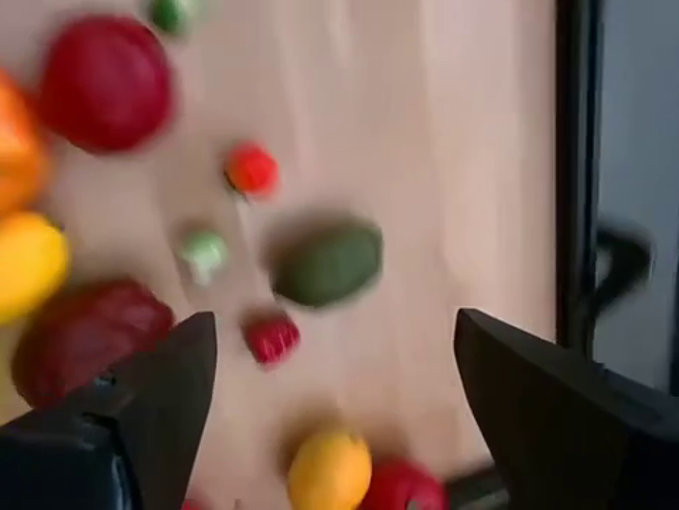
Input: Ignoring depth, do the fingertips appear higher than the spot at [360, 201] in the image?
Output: no
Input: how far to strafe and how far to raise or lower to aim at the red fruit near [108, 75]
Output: left by 95 mm, up by 59 mm
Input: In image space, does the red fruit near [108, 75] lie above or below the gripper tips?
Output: above
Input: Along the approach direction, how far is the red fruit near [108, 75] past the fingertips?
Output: 130 mm
